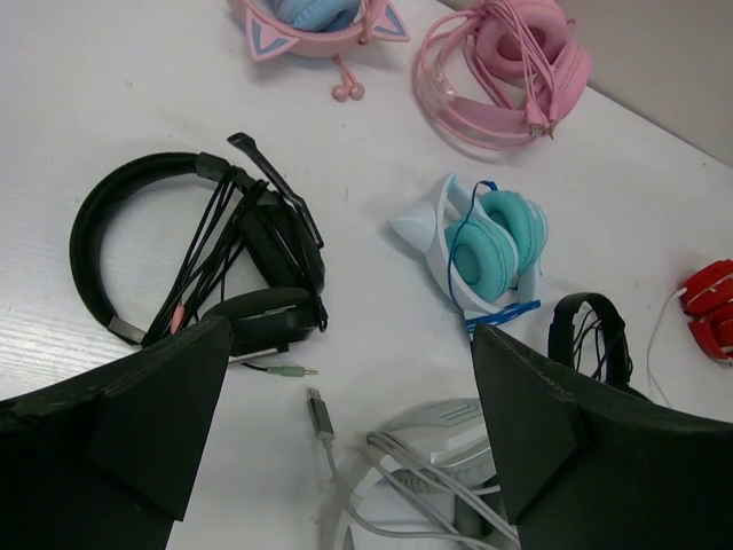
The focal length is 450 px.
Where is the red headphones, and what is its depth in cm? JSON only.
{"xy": [708, 289], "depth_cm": 61.3}
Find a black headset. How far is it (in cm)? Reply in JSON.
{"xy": [270, 224], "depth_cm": 33.9}
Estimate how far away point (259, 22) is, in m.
0.411
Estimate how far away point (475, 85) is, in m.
0.574
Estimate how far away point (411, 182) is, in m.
0.494
